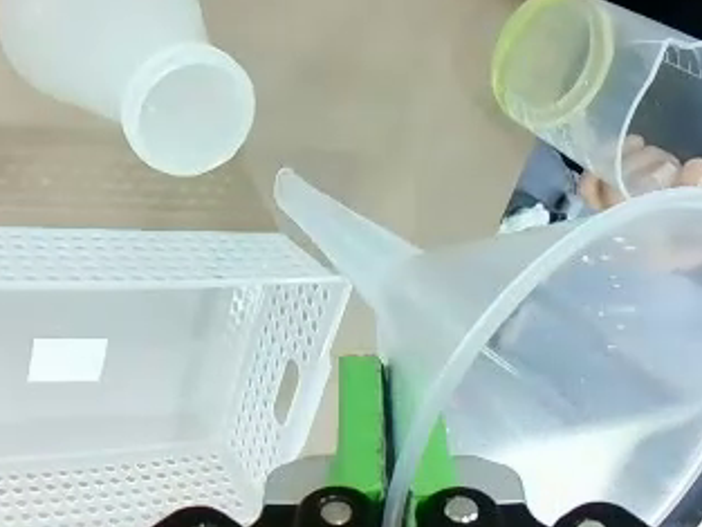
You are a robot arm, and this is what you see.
> camera to the conical flask at column 117, row 32 distance pls
Roughly is fine.
Approximately 28cm.
> how far away is the surface at column 211, row 357 from the camera in this shot
Roughly is fine.
Approximately 56cm.
> What's the z-distance of the surface at column 626, row 135 from the camera? Roughly is fine.
Approximately 43cm.
> Tell me how far into the scene the surface at column 263, row 162 sits, measured from the camera. Roughly is fine.
Approximately 50cm.
> Tell me the distance between the camera and the surface at column 14, row 131. Roughly is fine.
Approximately 41cm.
